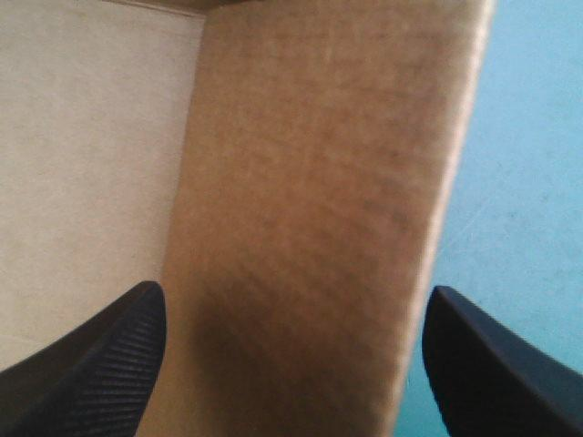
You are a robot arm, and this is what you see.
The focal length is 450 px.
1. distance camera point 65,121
approximately 0.175 m
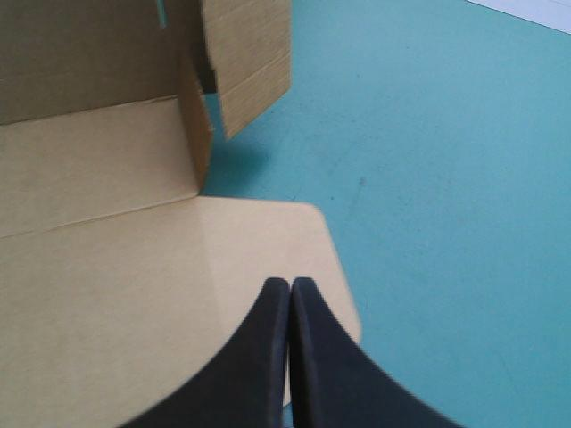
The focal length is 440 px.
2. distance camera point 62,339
approximately 0.315 m
